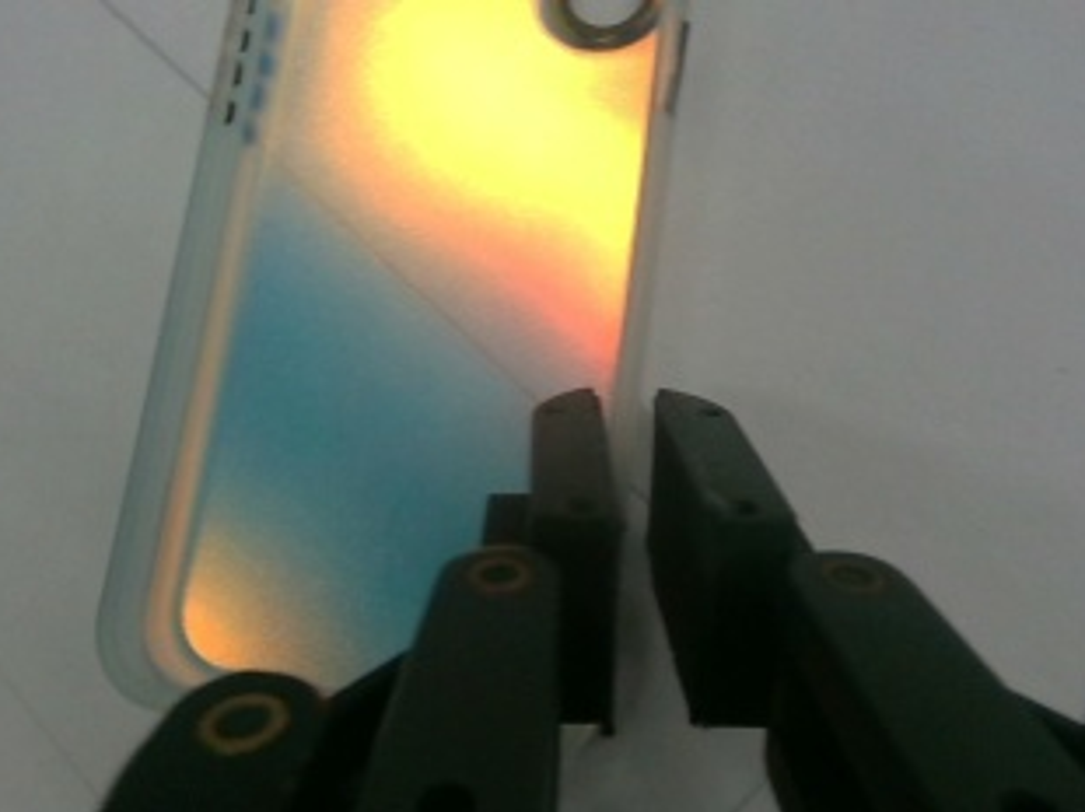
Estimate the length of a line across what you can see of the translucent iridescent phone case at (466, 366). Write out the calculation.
Actual size ≈ 7.9 cm
Edge pixels: (170, 303), (626, 401)
Apparent size = √((626 - 170)² + (401 - 303)²) = 466 px
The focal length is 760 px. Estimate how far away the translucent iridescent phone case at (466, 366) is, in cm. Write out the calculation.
Depth = focal length · actual size / apparent size = 760 · 7.9 / 466 = 12.9 cm
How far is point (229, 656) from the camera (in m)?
0.119
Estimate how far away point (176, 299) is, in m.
0.129
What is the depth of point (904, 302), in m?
0.113
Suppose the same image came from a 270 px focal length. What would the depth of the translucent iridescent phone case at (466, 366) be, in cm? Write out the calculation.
Depth = focal length · actual size / apparent size = 270 · 7.9 / 466 = 4.6 cm
